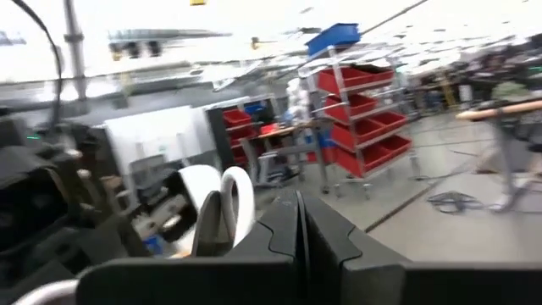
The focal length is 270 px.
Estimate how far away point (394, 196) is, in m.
2.893
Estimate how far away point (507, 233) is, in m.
1.736
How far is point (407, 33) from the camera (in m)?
4.740
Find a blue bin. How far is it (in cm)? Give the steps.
Position in the image: (341, 35)
Edge pixels: (306, 44), (358, 29)
Size in pixels = sqrt((358 - 306)^2 + (44 - 29)^2) = 54 px
True size ≈ 59.0 cm
Depth = focal length * true size / size in pixels = 270 * 59.0 / 54 = 295.0 cm
